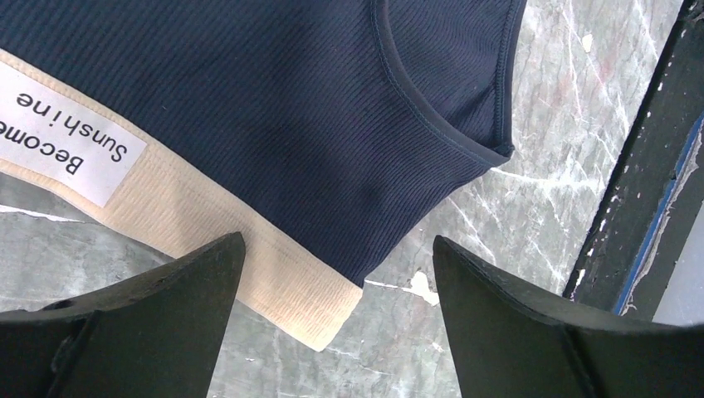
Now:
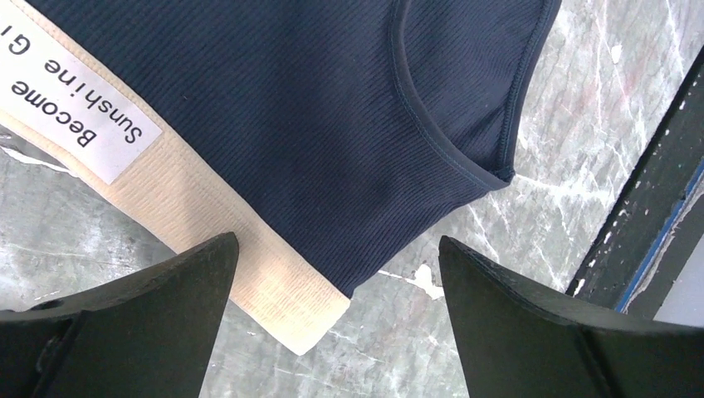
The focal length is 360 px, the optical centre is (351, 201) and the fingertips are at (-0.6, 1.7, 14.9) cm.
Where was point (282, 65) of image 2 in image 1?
[259, 66]
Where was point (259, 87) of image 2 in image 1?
[239, 90]
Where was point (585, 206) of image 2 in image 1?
[576, 196]
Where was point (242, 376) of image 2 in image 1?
out of view
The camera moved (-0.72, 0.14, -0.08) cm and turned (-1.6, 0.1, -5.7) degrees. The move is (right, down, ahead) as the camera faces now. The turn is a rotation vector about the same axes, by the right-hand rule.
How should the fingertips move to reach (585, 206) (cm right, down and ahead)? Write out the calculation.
In image 1: (576, 196)
Lens distortion: small
Without the rotation = (576, 196) rotated by (1.6, -0.1, 5.7) degrees = (575, 208)
Shift in x = 575 - 585 = -10 px
Pixels from centre = 575 - 351 = 224 px
Depth = (focal length · move right - pixels from centre · move ahead) / shift = (360 · (-0.72) - 224 · (-0.08)) / (-10) = (-259.2 - (-17.92)) / (-10) = -241.28 / (-10) = 24.1 cm
Right of the camera ≈ 15.9 cm
Down from the camera ≈ 0.4 cm
Offset = (right, down, depth) - fingertips = (15.9, 0.4, 24.1) - (-0.6, 1.7, 14.9) = (16.5, -1.3, 9.2) cm
Between the fingers? no
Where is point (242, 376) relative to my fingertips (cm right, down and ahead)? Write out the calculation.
In image 1: out of view, so can't triangulate
Estimated depth ≈ 17.7 cm
Right of the camera = (x - centre x) · depth / focal length = (242 - 351) · 17.7 / 360 = -5.4 cm
Down from the camera = (y - centre y) · depth / focal length = (376 - 201) · 17.7 / 360 = 8.6 cm
Offset = (right, down, depth) - fingertips = (-5.4, 8.6, 17.7) - (-0.6, 1.7, 14.9) = (-4.8, 6.9, 2.8) cm
Between the fingers? no
